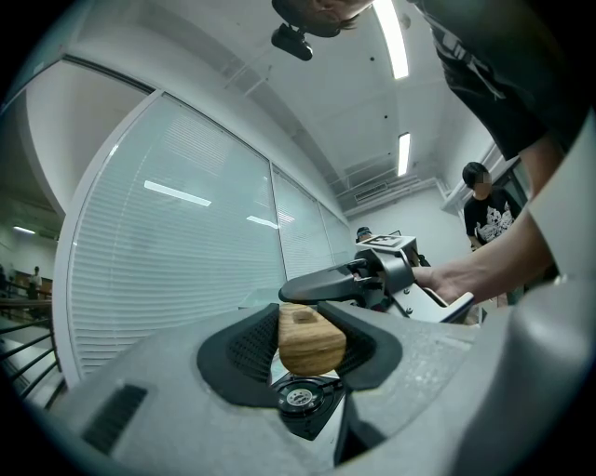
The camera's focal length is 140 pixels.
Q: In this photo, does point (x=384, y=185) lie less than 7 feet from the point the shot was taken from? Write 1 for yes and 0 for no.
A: 0
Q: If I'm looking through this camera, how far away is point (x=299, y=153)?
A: Point (x=299, y=153) sits about 6.6 feet away.
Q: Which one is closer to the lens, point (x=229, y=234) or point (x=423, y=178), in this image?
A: Point (x=229, y=234) is nearer.
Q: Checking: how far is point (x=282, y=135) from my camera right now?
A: Estimated at 5.6 feet.
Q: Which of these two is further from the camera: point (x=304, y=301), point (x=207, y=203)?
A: Point (x=207, y=203), I'd say.
